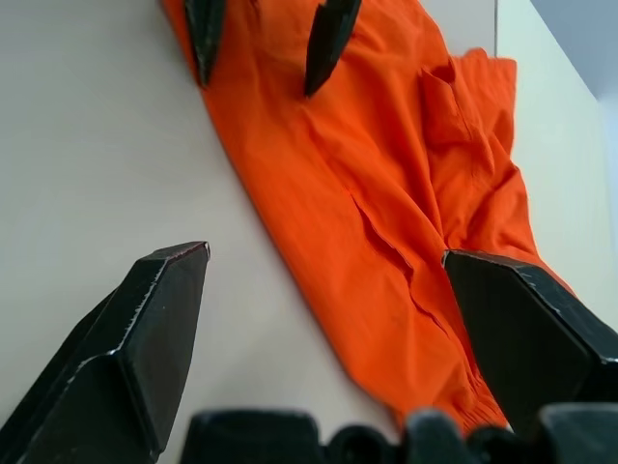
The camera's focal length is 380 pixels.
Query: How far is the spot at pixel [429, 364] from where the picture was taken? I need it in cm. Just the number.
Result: 20.0
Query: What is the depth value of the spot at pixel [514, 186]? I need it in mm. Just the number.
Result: 298
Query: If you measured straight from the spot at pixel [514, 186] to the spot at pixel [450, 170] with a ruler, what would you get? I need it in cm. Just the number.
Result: 6.7
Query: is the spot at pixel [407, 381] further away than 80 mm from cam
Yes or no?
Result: yes
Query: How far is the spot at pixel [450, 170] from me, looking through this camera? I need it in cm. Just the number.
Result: 27.1
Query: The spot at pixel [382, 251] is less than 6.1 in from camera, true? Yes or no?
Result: no
